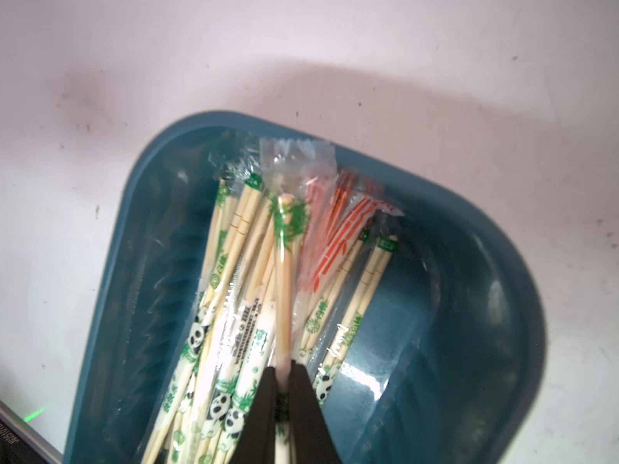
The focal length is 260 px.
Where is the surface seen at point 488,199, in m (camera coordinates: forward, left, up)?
(0.135, -0.087, 0.015)

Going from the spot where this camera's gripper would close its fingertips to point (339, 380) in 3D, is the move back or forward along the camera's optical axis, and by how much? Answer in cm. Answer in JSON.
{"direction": "forward", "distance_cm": 6.5}

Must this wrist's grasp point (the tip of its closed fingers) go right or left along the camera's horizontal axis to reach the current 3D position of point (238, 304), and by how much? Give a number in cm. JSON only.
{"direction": "left", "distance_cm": 3.2}

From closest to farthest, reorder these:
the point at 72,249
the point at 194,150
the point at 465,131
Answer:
the point at 194,150
the point at 465,131
the point at 72,249

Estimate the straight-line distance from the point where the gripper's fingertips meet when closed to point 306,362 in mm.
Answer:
54

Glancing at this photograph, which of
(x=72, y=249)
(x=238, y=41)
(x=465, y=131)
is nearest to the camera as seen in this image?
(x=465, y=131)

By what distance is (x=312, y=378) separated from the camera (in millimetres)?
150

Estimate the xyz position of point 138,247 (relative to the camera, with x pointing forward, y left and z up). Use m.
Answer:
(0.126, 0.087, -0.007)

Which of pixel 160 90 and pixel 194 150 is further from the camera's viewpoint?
pixel 160 90

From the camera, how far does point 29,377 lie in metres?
0.236

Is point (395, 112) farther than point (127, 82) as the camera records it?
No

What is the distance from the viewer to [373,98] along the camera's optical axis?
0.478ft

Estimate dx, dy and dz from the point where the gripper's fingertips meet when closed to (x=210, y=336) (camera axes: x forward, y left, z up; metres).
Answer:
(0.045, 0.048, -0.003)

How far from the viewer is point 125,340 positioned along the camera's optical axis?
0.467 feet

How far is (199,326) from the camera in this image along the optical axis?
142mm

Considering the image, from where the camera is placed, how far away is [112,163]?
0.191 metres

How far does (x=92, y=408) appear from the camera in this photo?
0.138 metres

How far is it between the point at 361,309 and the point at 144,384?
5.98 inches

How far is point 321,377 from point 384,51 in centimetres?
17.2

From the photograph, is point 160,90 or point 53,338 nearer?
point 160,90

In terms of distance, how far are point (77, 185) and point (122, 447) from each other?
0.188m

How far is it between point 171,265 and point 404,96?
6.29 inches

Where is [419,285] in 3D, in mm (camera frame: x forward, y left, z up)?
(145, -58, -27)

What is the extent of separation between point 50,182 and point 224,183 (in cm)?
19.0

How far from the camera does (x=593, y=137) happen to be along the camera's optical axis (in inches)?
4.95

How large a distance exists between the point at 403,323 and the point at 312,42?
15.7 cm

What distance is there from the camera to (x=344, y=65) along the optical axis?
14.8 centimetres
